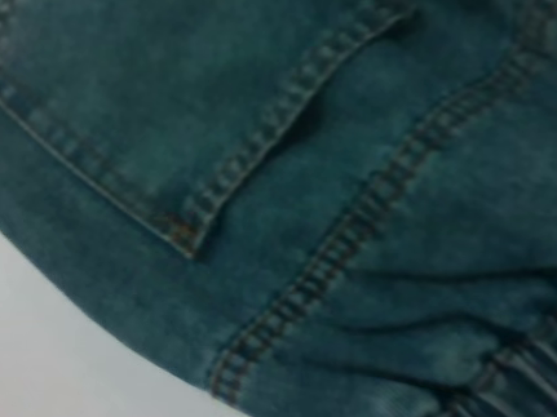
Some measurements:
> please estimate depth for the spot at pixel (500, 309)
It's roughly 215 mm from the lens.
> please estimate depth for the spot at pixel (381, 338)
It's roughly 221 mm from the lens.
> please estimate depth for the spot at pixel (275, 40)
It's roughly 250 mm from the lens.
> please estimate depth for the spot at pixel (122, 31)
It's roughly 274 mm from the lens.
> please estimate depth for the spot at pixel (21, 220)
It's roughly 266 mm from the lens.
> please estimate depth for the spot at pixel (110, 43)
It's roughly 274 mm from the lens.
